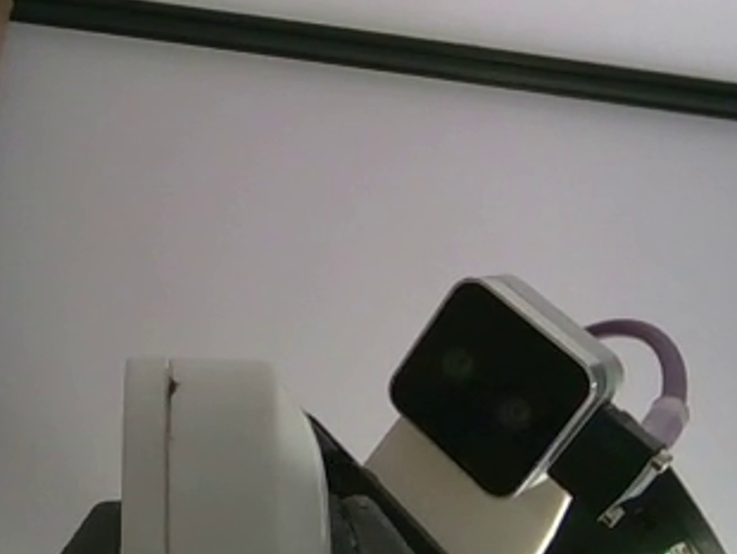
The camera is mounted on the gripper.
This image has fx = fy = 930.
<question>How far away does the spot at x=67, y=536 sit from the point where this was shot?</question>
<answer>75.9 cm</answer>
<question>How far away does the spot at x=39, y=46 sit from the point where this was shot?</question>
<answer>87.4 cm</answer>
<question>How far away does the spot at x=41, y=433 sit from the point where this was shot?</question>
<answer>77.4 cm</answer>
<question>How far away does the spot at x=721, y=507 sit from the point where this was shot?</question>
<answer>89.1 cm</answer>
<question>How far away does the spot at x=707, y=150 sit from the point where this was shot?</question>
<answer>99.7 cm</answer>
